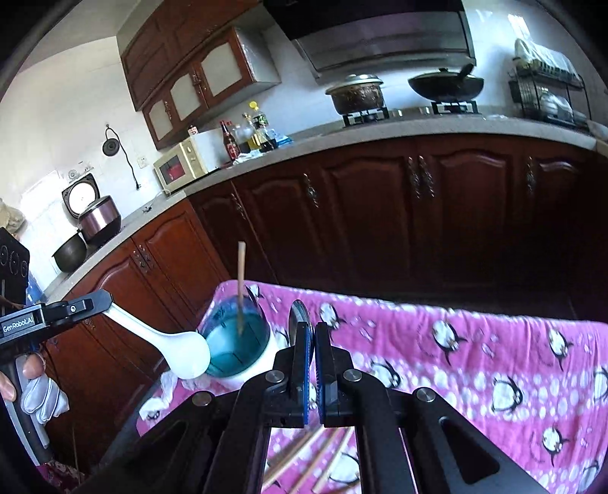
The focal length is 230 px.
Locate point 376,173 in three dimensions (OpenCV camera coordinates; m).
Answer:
(0.242, -0.336, 0.745)

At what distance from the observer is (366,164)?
2.421 feet

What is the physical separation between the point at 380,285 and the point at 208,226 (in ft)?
3.334

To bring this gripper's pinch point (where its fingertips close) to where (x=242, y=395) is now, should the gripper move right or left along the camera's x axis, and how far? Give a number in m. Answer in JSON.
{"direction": "left", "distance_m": 0.022}

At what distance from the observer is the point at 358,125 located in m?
0.747

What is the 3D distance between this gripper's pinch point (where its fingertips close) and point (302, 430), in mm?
242

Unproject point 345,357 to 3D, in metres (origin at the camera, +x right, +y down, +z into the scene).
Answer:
(0.017, 0.038, 0.096)

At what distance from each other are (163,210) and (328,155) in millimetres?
915

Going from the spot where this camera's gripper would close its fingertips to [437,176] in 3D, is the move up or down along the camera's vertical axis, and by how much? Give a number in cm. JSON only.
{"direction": "up", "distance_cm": 34.9}

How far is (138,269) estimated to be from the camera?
968 millimetres

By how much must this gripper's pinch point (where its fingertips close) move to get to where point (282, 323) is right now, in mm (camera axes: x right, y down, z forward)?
(-47, 66, 309)

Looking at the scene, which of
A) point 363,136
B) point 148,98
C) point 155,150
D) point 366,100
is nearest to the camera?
point 363,136

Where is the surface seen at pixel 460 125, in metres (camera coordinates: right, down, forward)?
(0.466, -0.436, 0.495)

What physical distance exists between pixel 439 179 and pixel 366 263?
0.489 meters

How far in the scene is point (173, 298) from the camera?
1.157m

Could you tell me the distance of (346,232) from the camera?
3.136 ft

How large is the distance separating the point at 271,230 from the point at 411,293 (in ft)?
2.387

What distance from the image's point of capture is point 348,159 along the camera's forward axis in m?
0.750

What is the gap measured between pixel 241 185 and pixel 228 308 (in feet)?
2.689

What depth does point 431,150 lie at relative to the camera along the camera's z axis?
60.5 centimetres

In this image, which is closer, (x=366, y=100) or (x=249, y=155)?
(x=366, y=100)

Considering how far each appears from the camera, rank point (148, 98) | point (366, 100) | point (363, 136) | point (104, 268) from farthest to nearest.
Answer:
1. point (148, 98)
2. point (104, 268)
3. point (366, 100)
4. point (363, 136)

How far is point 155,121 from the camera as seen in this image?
4.083 ft

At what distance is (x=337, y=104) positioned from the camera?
802 millimetres

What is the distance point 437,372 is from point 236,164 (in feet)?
3.383

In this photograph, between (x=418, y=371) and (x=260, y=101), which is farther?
(x=260, y=101)

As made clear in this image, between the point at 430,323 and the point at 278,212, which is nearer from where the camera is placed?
the point at 430,323
